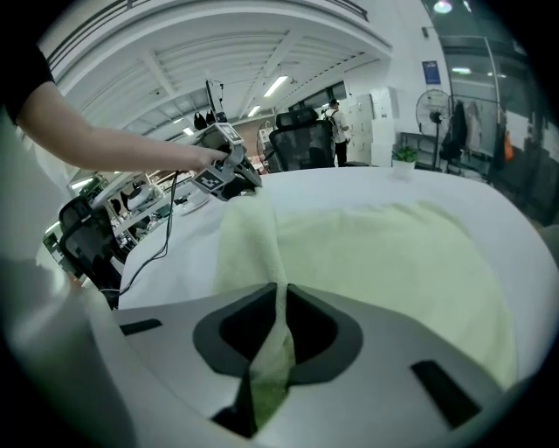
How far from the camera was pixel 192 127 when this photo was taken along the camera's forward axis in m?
3.344

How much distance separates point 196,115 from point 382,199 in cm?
199.6

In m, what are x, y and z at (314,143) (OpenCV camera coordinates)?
(0.276, -0.647, 0.986)

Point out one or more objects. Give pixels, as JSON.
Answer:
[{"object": "towel", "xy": [376, 254]}]

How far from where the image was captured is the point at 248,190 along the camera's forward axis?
1.137 ft

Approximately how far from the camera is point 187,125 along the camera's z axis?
3.290 m

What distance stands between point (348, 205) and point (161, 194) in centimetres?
183.9

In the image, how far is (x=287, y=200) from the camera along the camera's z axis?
1.006 feet

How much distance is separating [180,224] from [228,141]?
0.328m

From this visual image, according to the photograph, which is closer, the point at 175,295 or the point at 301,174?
the point at 175,295

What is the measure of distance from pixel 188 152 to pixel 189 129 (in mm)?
5134

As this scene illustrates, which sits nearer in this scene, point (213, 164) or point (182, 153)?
point (182, 153)

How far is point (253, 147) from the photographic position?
5228 millimetres

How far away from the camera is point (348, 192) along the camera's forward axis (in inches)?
10.61

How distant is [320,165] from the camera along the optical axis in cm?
103.4

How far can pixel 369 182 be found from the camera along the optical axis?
0.938ft

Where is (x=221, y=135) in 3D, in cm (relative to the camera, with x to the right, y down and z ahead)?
(-12.6, -18.4, 23.6)

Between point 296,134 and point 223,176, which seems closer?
point 223,176
